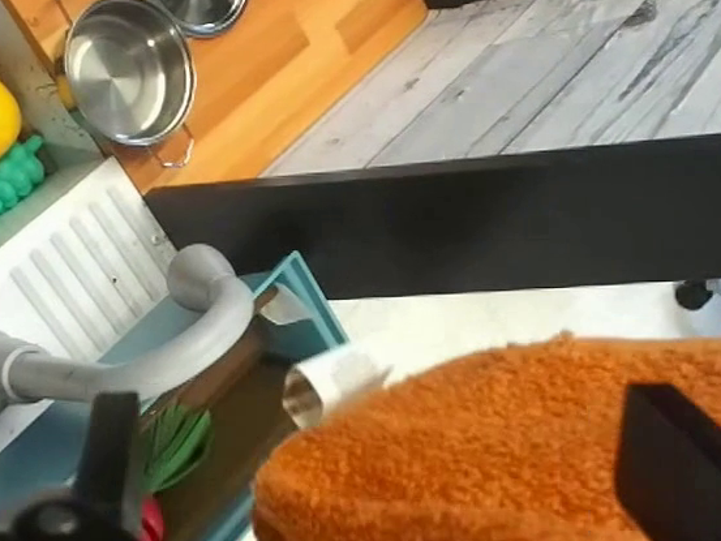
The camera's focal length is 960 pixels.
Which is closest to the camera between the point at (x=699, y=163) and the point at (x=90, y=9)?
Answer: The point at (x=699, y=163).
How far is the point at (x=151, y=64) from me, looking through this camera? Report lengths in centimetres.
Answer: 62.9 cm.
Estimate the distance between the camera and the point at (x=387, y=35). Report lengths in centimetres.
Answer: 79.6 cm.
